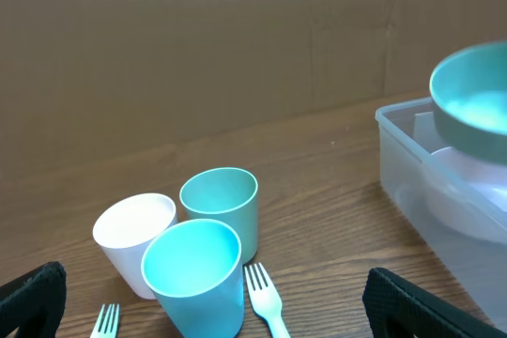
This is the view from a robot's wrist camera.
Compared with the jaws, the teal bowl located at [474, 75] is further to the right in the image.
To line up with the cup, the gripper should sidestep left.
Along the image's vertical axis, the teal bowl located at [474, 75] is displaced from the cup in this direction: up.
